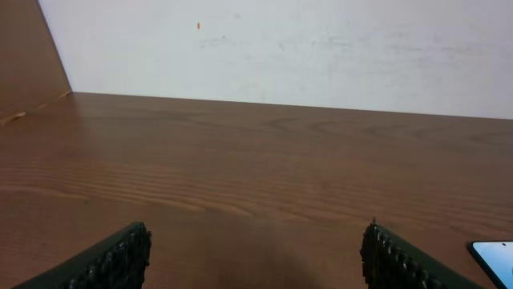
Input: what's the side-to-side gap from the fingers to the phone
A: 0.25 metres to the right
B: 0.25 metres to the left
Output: A: 0.25 metres to the right
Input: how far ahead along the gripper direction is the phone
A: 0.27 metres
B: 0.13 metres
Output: B: 0.13 metres
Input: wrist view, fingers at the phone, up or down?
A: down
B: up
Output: A: down
